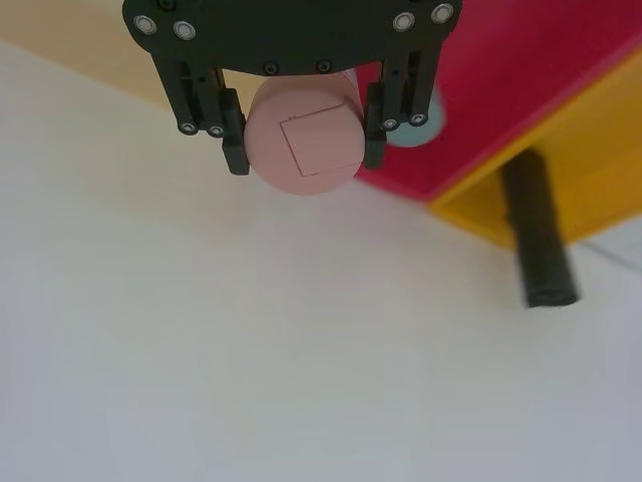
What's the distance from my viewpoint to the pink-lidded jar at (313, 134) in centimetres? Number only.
15.8
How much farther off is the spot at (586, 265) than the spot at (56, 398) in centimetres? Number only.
33.2
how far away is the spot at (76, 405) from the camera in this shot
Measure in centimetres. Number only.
20.5
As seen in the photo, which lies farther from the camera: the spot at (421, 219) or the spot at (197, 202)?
spot at (421, 219)
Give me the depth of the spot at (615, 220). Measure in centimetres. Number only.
39.0
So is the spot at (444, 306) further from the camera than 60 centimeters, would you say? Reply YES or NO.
NO
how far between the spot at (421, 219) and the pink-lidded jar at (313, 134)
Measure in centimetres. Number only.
27.8
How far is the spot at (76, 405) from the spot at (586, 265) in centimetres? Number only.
59.5
